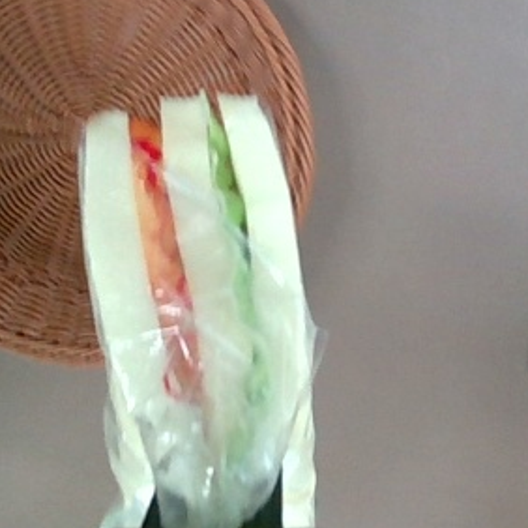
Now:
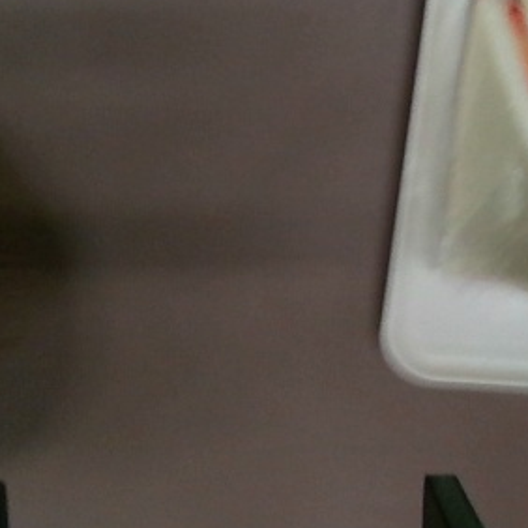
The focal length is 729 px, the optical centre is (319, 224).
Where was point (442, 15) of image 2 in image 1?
out of view
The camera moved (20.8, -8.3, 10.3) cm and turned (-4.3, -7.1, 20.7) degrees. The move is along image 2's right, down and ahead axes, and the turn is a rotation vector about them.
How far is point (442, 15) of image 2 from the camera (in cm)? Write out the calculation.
In image 1: out of view, so can't triangulate
Depth by eye ~ 35.2 cm
